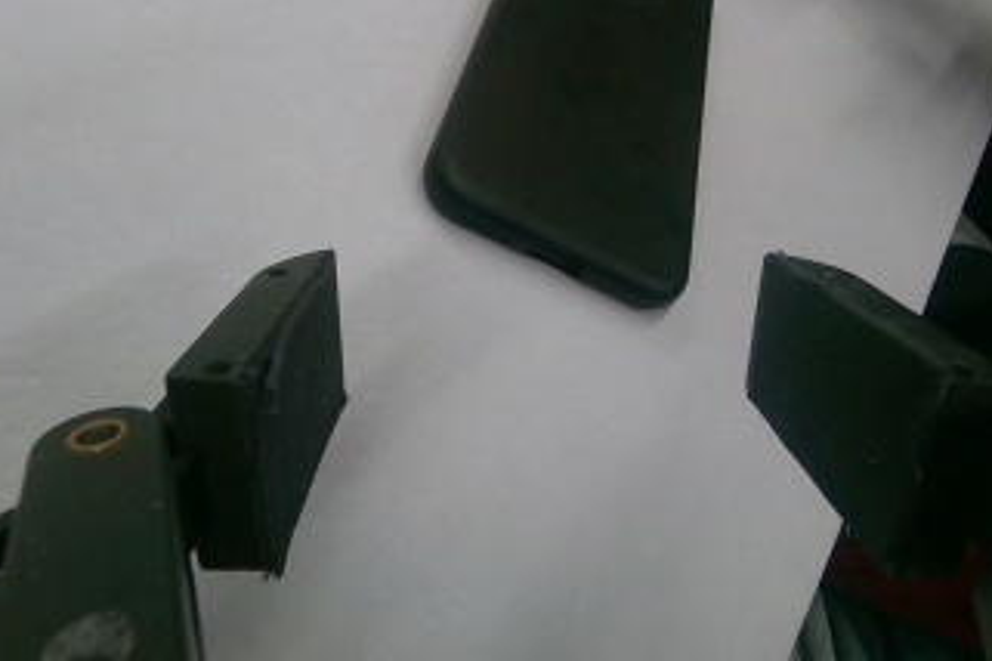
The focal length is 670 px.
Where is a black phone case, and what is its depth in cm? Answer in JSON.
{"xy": [563, 155], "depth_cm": 18.3}
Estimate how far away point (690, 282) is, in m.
0.197
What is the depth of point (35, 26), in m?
0.150
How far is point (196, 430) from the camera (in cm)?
6.9
